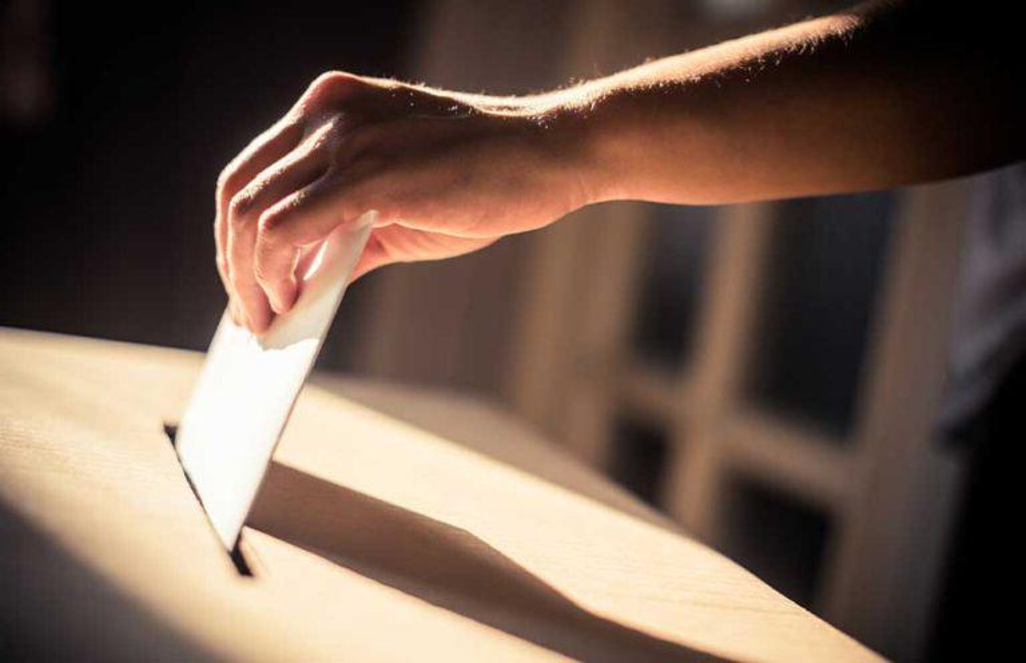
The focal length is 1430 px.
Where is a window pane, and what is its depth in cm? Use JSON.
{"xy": [819, 306], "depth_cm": 182.7}
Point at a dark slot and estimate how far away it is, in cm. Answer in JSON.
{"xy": [235, 550], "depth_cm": 65.1}
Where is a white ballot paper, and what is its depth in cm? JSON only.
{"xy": [258, 386], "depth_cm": 72.5}
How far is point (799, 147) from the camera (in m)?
0.778
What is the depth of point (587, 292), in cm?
240.7
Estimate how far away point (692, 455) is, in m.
2.035
